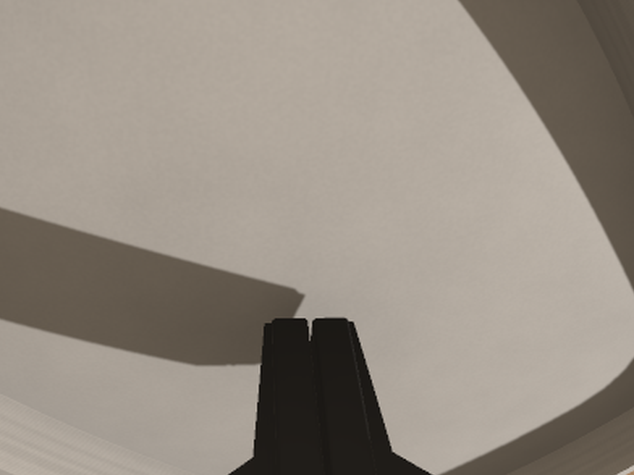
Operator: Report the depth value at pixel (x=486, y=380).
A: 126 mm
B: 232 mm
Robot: A: 126 mm
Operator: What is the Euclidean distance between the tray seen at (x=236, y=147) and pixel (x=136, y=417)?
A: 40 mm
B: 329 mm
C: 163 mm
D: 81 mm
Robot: D: 81 mm
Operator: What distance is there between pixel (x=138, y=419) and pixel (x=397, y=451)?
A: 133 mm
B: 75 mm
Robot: B: 75 mm
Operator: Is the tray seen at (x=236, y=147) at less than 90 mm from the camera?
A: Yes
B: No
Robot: A: Yes
